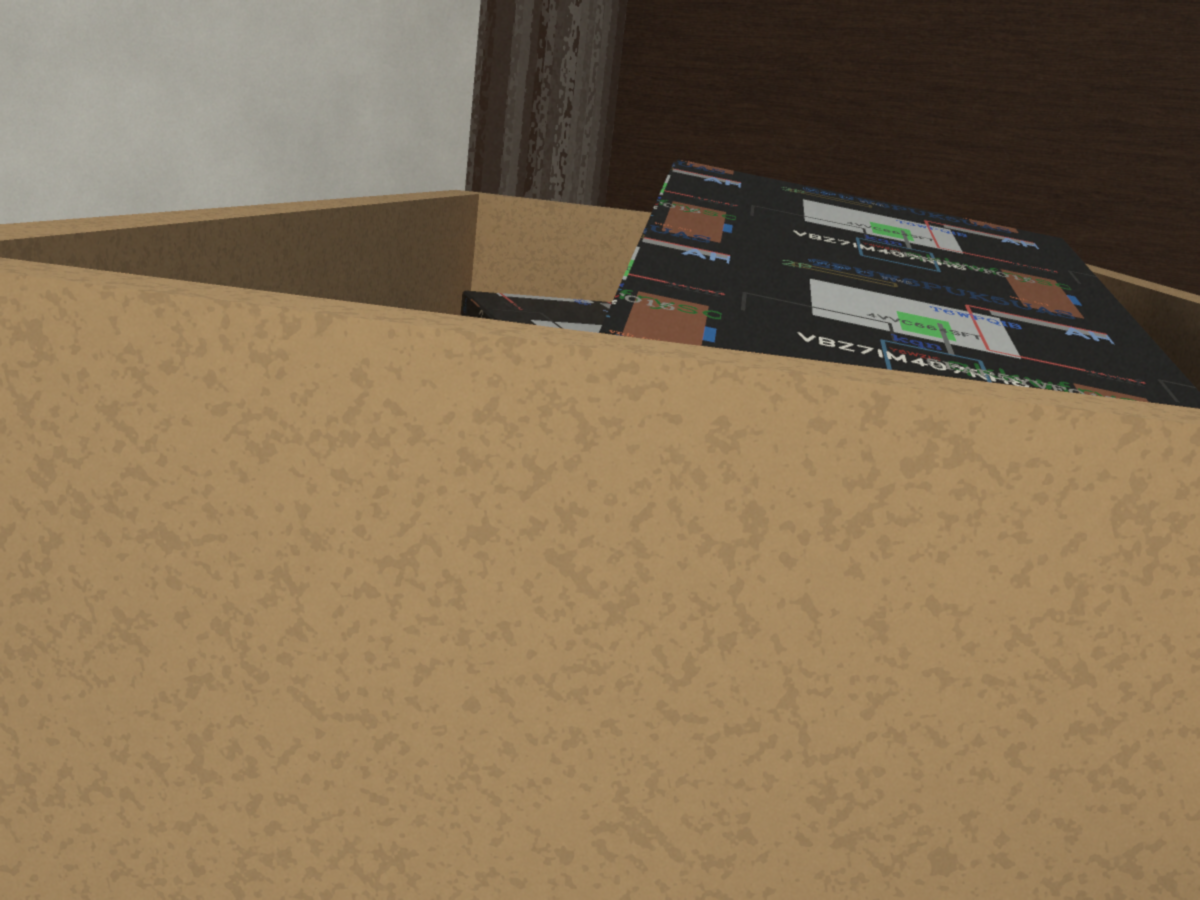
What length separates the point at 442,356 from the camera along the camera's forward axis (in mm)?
146

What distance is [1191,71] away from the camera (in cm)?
302.0

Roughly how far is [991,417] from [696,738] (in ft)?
0.174

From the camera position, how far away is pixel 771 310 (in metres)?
0.266

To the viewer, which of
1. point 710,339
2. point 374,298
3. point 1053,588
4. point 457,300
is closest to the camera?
point 1053,588

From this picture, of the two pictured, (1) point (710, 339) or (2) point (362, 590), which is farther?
(1) point (710, 339)

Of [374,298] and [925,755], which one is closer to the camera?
[925,755]

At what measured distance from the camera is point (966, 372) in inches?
9.85

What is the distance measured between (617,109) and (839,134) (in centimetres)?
73.2

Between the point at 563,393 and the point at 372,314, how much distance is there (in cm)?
2.6

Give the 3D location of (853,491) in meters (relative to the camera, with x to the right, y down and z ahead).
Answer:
(0.030, 0.005, 0.144)

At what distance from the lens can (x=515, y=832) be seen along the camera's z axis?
0.159m

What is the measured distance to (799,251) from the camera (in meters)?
0.318

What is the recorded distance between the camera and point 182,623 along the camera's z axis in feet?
0.518

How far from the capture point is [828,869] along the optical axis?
15.5 centimetres

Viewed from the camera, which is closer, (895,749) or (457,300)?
(895,749)

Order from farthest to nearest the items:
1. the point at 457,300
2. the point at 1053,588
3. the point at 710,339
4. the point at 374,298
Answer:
the point at 457,300 → the point at 374,298 → the point at 710,339 → the point at 1053,588

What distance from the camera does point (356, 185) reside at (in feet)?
2.236

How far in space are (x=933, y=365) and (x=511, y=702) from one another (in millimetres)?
133

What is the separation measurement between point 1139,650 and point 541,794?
75mm

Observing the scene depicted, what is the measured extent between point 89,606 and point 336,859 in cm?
4.6

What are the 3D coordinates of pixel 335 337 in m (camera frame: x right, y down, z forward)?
(-0.032, -0.013, 0.147)

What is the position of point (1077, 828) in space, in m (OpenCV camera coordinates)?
(0.058, 0.046, 0.150)
